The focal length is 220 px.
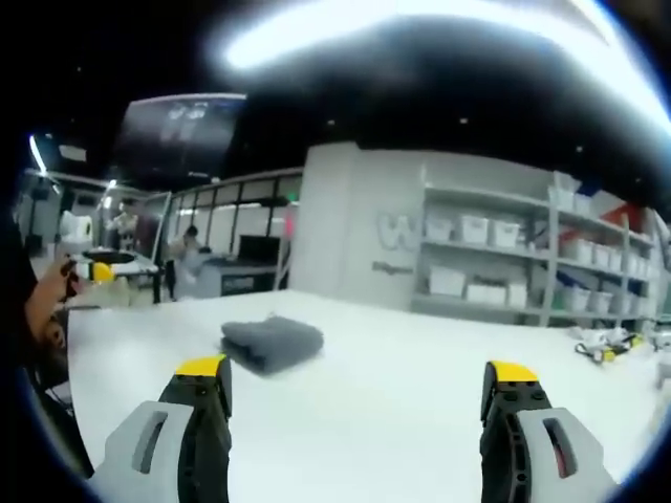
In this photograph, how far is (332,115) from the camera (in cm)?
247.9

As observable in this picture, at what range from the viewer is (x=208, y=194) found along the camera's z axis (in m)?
4.60

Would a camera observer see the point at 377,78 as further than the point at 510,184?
No

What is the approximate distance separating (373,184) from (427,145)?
3.099ft

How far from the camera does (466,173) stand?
251.6 cm

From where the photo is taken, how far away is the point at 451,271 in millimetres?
2199

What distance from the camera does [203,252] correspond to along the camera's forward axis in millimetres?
2337

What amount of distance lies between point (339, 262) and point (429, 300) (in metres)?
1.32

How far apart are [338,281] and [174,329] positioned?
2568 mm

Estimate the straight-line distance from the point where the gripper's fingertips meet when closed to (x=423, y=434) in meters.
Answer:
0.24

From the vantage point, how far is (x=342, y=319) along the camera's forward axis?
33.12 inches

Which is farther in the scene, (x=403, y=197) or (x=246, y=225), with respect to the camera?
(x=246, y=225)

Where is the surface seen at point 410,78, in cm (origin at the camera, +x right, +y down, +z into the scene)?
(61.5, -185.6, 160.4)

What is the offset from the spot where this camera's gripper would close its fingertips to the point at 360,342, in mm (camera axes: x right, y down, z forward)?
(20, 177, 488)

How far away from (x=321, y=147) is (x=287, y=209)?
4.444 feet

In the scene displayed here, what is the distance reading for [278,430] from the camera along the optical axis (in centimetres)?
22.2

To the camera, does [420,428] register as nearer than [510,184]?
Yes

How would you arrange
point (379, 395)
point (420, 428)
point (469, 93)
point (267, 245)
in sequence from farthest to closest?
point (267, 245) > point (469, 93) > point (379, 395) > point (420, 428)

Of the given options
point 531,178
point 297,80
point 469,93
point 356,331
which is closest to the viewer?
point 356,331

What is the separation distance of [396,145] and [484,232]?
5.677 ft

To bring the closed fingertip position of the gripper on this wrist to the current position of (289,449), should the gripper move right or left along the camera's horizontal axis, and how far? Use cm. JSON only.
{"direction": "left", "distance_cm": 8.4}

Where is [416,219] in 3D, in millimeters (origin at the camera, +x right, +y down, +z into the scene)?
(865, -544, 2733)

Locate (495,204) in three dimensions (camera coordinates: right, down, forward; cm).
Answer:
(167.0, -65.3, 208.9)

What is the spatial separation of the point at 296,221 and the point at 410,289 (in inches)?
71.71

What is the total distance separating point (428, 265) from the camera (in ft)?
8.65

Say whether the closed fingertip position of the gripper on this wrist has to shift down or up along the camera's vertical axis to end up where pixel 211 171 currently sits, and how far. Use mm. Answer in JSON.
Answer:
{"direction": "up", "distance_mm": 351}

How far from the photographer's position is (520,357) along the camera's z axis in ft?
1.58
